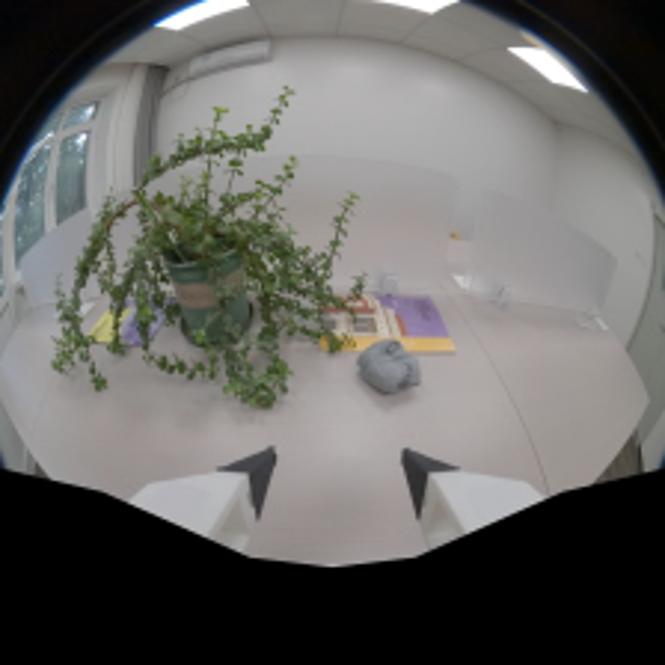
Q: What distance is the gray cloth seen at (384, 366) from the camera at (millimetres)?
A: ~364mm
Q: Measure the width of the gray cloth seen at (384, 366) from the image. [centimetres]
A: ~8.5cm
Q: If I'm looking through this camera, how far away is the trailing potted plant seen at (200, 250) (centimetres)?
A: ~29.7cm
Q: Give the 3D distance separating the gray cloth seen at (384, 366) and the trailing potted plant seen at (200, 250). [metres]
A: ~0.300m
